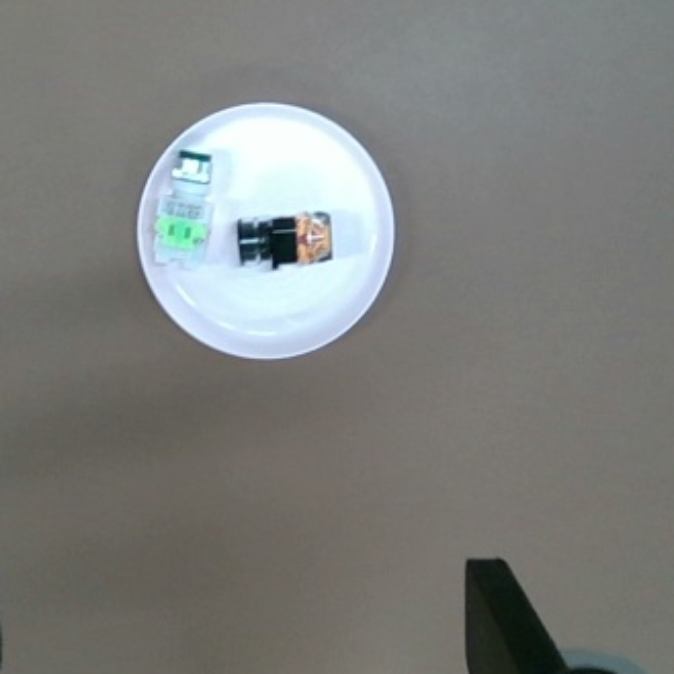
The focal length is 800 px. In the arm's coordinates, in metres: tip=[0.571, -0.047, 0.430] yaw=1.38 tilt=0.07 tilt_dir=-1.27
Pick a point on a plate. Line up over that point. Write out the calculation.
Plate: pixel (281, 156)
Going straight down, the gripper lands at: (299, 281)
Gap right in the image: about -0.012 m
Gap up in the image: about 0.092 m
Image right, in the arm's axes = (cos(yaw), sin(yaw)) = (cos(1.38), sin(1.38)) = (0.190, 0.982)
Image up, in the arm's axes = (-sin(yaw), cos(yaw)) = (-0.982, 0.190)
Move = gap right * image right + gap up * image up = -0.012 * (0.190, 0.982) + 0.092 * (-0.982, 0.190) = (-0.093, 0.006) m
Goal = tip + move = (0.571, -0.047) + (-0.093, 0.006) = (0.478, -0.041) m
Length of the move = sqrt((-0.093)^2 + 0.006^2) = 0.093 m
Lined up already (within 0.02 m)? 0.093 >= 0.02, so no
